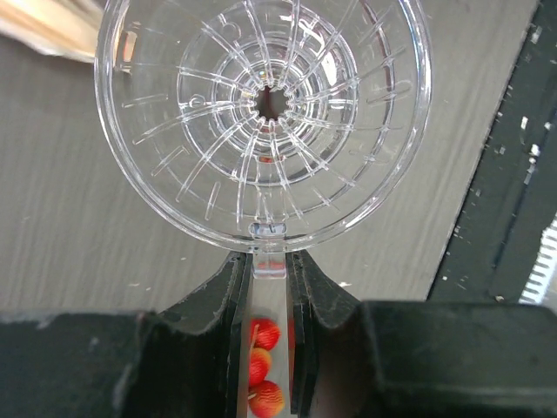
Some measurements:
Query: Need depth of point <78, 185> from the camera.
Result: 15.2 in
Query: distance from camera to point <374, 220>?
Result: 15.5 in
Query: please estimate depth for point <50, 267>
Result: 15.6 in
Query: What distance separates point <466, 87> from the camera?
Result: 14.9 in
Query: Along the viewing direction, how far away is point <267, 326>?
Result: 14.8 in
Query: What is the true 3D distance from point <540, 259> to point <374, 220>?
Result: 8.0 in
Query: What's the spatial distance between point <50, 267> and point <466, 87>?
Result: 20.5 in
